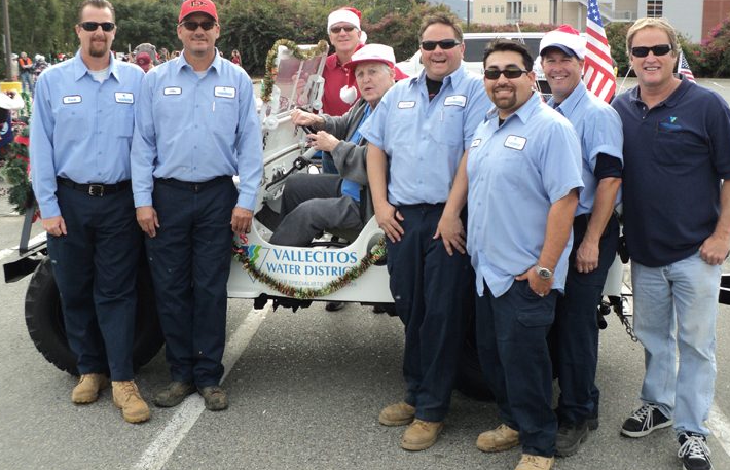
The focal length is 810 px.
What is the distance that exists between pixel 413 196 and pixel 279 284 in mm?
1105

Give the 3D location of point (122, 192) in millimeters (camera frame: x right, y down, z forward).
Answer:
(-1306, -228, 4382)

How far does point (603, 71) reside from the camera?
15.8ft

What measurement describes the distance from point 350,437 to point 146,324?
1.48 meters

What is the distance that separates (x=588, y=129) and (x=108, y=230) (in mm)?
2540

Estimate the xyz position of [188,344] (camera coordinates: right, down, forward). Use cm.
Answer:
(-100, 62, 460)

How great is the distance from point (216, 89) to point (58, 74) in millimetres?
837

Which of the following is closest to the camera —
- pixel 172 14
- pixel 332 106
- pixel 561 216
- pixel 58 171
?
pixel 561 216

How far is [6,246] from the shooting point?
27.6 feet

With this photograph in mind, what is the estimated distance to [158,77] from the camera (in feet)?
14.3

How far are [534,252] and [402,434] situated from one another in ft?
4.15

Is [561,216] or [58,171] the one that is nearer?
[561,216]

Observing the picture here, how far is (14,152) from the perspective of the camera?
5.47 metres

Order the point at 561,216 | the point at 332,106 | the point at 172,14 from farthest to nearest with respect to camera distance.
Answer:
the point at 172,14
the point at 332,106
the point at 561,216

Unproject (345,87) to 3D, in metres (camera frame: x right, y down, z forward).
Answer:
(-0.13, -0.99, 5.48)

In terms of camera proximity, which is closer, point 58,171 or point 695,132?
point 695,132

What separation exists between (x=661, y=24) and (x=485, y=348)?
173 centimetres

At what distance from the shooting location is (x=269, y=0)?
55.0 meters

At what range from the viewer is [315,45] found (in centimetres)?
537

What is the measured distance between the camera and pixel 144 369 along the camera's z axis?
5077 mm

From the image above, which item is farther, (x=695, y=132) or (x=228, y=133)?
(x=228, y=133)

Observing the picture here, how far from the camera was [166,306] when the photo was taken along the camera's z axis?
4500 millimetres

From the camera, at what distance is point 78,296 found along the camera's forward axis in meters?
4.51
